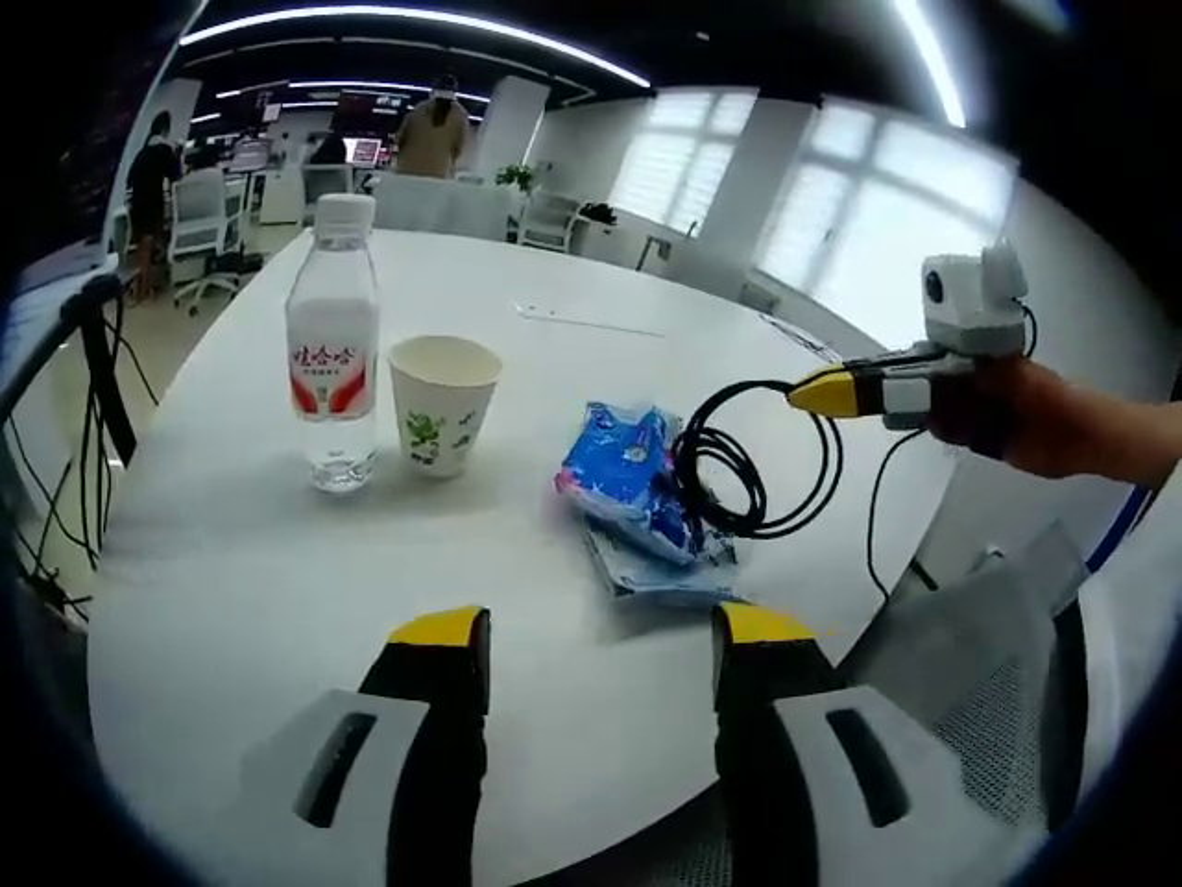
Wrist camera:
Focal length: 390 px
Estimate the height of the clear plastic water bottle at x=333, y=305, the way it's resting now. 170 mm.
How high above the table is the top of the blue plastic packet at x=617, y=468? 50 mm.
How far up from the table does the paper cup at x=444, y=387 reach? 80 mm.
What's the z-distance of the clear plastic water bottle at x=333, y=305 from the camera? 144 mm.
